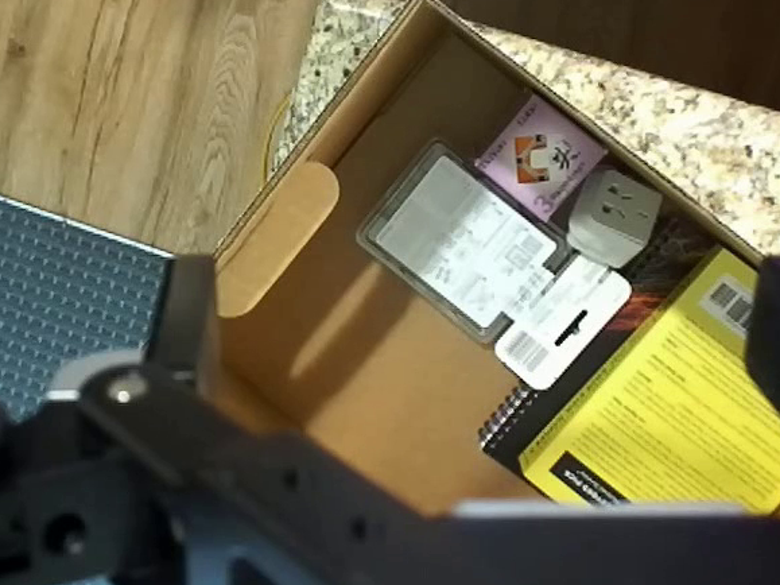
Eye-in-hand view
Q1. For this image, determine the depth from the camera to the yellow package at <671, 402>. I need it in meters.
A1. Depth: 0.670 m.

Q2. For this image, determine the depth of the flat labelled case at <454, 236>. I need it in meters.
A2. Depth: 0.701 m.

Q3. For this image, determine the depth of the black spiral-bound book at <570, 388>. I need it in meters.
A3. Depth: 0.699 m.

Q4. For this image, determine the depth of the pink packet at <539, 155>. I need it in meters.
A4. Depth: 0.643 m.

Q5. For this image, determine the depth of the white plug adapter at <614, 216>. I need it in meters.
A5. Depth: 0.652 m.

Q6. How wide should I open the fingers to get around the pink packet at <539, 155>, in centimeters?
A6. I'd say 6.1 cm.

